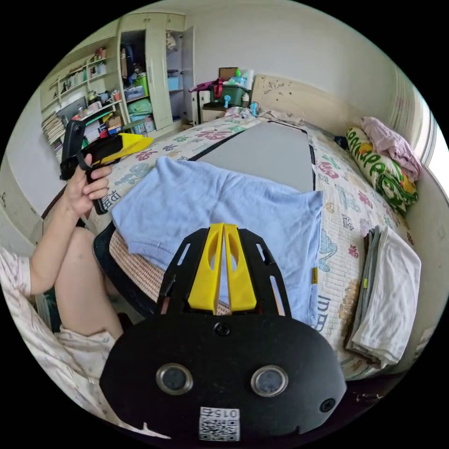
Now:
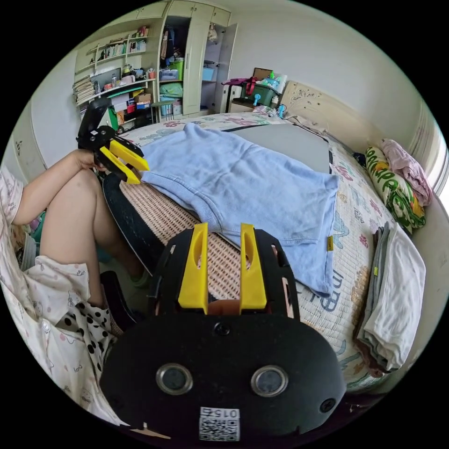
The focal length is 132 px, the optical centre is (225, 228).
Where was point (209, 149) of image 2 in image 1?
[184, 195]
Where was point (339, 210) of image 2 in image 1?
[326, 226]
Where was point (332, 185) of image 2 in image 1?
[317, 204]
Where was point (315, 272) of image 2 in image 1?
[300, 309]
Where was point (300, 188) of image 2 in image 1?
[282, 222]
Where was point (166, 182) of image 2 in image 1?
[151, 250]
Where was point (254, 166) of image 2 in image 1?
[232, 207]
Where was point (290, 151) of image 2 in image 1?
[269, 166]
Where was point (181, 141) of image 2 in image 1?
[155, 188]
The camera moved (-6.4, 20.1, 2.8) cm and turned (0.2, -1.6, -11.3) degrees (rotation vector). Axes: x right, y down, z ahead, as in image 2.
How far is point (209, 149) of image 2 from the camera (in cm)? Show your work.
In image 1: (184, 195)
Lens distortion: too large to triangulate
Estimated depth ≈ 59.2 cm
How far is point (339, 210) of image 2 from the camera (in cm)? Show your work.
In image 1: (326, 226)
Lens distortion: too large to triangulate
Estimated depth ≈ 55.3 cm
